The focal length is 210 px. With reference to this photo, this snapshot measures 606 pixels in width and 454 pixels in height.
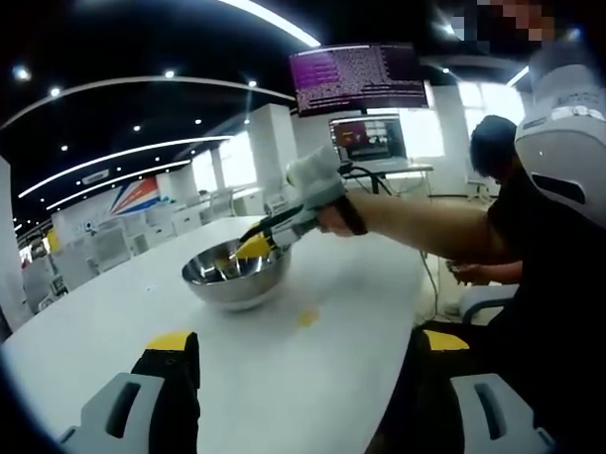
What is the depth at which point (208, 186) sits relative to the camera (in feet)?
18.238

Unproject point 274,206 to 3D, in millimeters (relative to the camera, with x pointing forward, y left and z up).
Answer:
(3643, 502, 356)

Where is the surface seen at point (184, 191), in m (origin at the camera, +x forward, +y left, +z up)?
(6.010, 3.833, 1.172)

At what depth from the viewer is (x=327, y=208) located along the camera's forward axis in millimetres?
300

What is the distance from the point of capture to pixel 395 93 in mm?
746

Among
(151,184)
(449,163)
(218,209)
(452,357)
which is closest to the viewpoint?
(452,357)

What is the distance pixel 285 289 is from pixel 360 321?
16.4 centimetres

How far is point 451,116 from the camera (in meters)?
3.169

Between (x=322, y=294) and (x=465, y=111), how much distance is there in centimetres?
502.8

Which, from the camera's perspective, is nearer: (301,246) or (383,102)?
(301,246)

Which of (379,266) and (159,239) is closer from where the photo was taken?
(379,266)

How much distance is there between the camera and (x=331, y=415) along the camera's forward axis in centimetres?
13.5

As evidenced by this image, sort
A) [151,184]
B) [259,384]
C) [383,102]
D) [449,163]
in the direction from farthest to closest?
[151,184] > [449,163] > [383,102] > [259,384]

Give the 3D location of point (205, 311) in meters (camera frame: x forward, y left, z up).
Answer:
(0.339, 0.182, -0.156)

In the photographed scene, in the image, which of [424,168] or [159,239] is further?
[159,239]

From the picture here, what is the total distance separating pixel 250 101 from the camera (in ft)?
12.501

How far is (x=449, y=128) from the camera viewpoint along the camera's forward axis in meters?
3.281

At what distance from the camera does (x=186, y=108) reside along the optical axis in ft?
10.158

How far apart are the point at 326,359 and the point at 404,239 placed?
0.205 metres

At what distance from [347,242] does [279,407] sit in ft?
1.477

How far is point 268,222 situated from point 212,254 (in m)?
0.146

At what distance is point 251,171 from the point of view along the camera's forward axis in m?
5.023

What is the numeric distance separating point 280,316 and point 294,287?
0.082 metres
